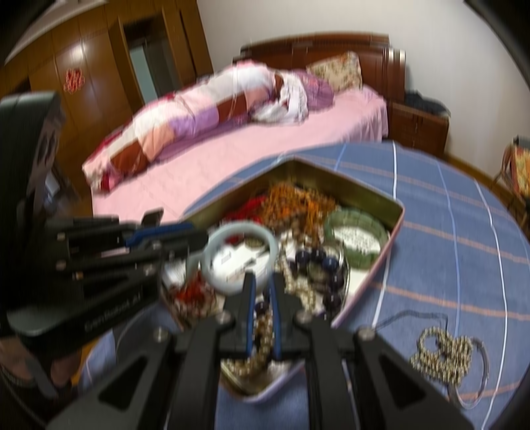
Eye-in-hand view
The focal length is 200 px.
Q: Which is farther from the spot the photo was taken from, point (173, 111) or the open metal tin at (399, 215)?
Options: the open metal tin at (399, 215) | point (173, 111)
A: point (173, 111)
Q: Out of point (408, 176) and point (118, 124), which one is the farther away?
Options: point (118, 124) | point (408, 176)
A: point (118, 124)
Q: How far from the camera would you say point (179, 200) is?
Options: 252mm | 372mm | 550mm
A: 550mm
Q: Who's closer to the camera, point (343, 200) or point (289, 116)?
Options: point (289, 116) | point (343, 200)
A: point (343, 200)
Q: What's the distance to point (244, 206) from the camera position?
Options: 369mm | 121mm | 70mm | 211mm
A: 211mm
